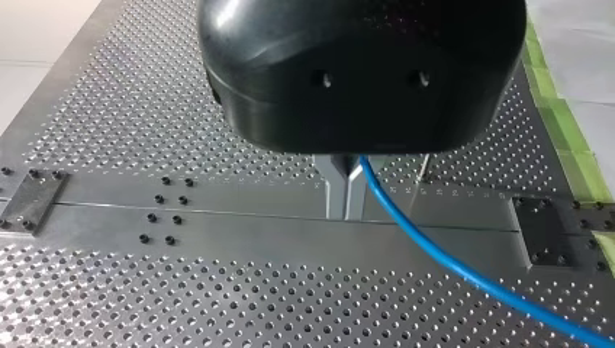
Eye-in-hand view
[request] ok so pixel [293, 180] and pixel [137, 19], which one is further away from the camera in this shot
Return JSON.
[reply] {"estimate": "pixel [137, 19]"}
[request] ok so pixel [347, 242] and pixel [138, 86], which one is further away from the camera in this shot
Return JSON.
[reply] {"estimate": "pixel [138, 86]"}
[request] ok so pixel [379, 177] and pixel [372, 289], which one is further away from the camera in this shot
Return JSON.
[reply] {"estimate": "pixel [379, 177]"}
[request] How far away does pixel [274, 292] sit from the point where this was shot, in centimetres? Return JSON.
[reply] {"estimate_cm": 48.4}
[request] If I drew a straight line from pixel [274, 292] to pixel [138, 86], how long would it be, in centimetres? Return JSON.
[reply] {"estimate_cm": 42.5}
